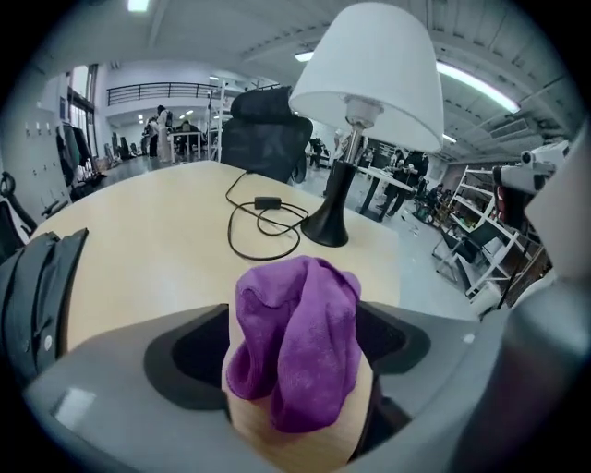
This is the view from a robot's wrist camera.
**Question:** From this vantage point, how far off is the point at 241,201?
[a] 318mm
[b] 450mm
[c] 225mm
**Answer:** a

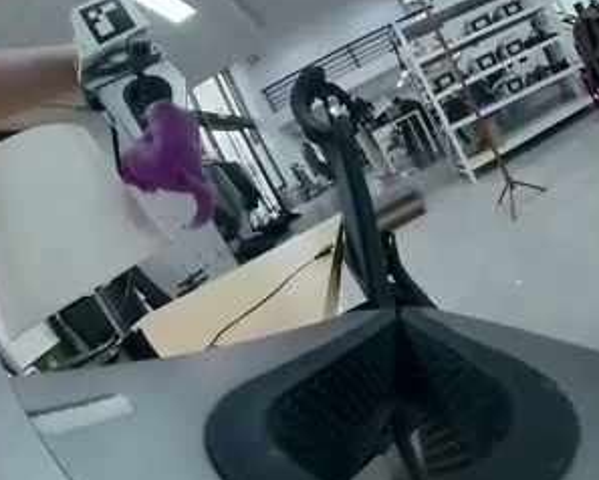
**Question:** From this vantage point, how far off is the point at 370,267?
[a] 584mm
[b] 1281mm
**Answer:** a

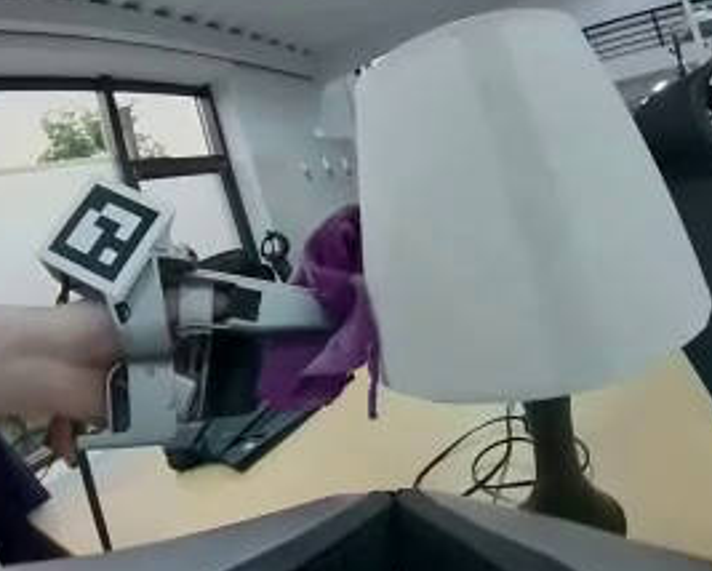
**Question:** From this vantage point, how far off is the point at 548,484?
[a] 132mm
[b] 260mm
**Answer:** b

